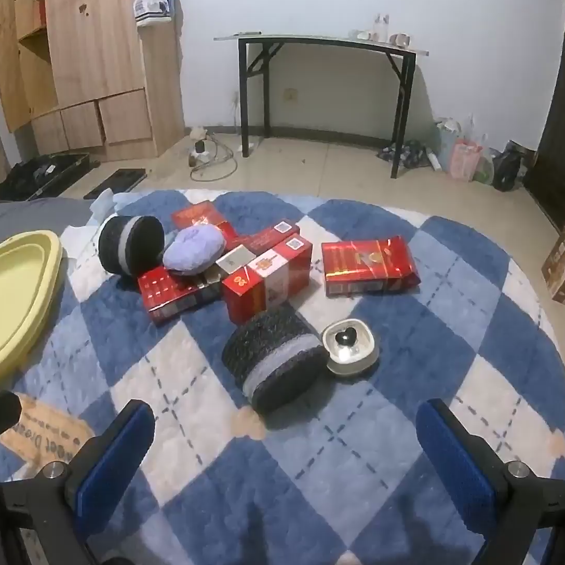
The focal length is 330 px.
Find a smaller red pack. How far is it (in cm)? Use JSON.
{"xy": [276, 274], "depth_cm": 29.5}
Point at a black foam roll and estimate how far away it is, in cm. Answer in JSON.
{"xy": [131, 244], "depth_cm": 34.3}
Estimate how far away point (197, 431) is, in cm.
26.7
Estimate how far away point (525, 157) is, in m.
1.38
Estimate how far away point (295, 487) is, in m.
0.23
